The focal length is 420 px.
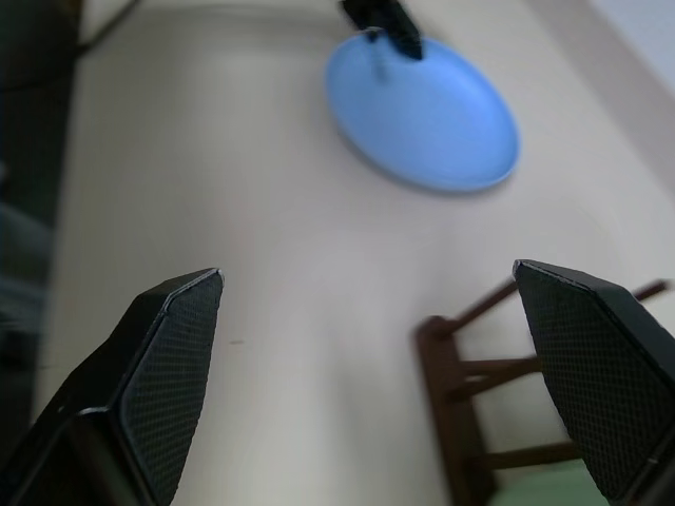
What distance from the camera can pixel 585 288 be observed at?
75 millimetres

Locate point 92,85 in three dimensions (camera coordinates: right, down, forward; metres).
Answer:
(-0.179, -0.124, 0.306)

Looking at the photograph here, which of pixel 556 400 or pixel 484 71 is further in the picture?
pixel 484 71

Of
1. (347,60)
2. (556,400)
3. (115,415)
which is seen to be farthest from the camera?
(347,60)

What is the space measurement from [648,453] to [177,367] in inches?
2.93

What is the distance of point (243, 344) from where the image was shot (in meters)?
0.242

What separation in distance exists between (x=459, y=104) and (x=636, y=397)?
0.407m

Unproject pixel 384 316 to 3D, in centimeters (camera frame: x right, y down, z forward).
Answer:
(3.5, 4.3, 28.1)

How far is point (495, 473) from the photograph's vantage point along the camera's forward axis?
0.749 feet

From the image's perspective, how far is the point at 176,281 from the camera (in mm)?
89

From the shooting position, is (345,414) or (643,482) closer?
(643,482)

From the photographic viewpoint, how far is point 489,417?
261mm

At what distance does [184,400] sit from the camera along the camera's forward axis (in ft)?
0.243

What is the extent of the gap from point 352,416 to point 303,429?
0.100ft

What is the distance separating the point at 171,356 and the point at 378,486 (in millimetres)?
196

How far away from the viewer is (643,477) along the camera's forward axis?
0.061 m

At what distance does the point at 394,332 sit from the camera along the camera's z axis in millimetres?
277

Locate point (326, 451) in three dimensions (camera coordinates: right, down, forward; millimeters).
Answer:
(-3, 108, 226)

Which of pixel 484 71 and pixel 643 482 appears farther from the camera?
pixel 484 71

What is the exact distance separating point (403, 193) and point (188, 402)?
0.290m

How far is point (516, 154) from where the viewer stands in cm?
38.8

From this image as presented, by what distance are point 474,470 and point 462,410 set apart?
32mm

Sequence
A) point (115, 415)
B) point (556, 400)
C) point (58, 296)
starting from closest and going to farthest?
point (115, 415), point (556, 400), point (58, 296)
